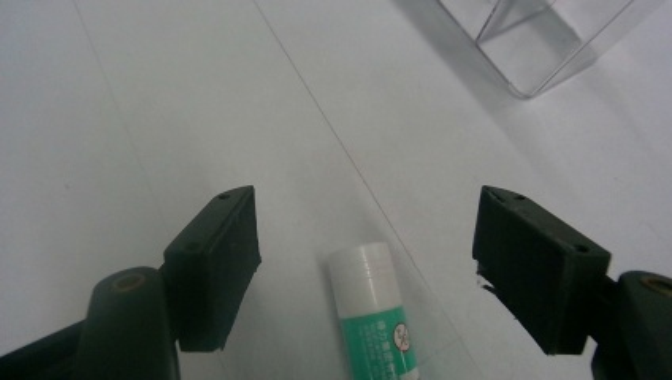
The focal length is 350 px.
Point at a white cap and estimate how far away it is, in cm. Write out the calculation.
Pixel: (365, 285)
Endpoints: (356, 247), (370, 312)
Apparent size = √((370 − 356)² + (312 − 247)²) = 66 px
Physical size ≈ 2.4 cm
Depth = focal length × physical size / apparent size = 350 × 2.4 / 66 = 12.7 cm
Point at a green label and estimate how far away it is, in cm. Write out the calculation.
Pixel: (381, 352)
Endpoints: (349, 353), (408, 339)
Apparent size = √((408 − 349)² + (353 − 339)²) = 61 px
Physical size ≈ 2.2 cm
Depth = focal length × physical size / apparent size = 350 × 2.2 / 61 = 12.6 cm
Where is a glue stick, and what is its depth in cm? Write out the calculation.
Pixel: (374, 328)
Endpoints: (341, 323), (403, 309)
Apparent size = √((403 − 341)² + (323 − 309)²) = 64 px
Physical size ≈ 2.4 cm
Depth = focal length × physical size / apparent size = 350 × 2.4 / 64 = 13.1 cm
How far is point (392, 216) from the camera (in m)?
0.16
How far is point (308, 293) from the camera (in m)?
0.15
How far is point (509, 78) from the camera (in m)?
0.18
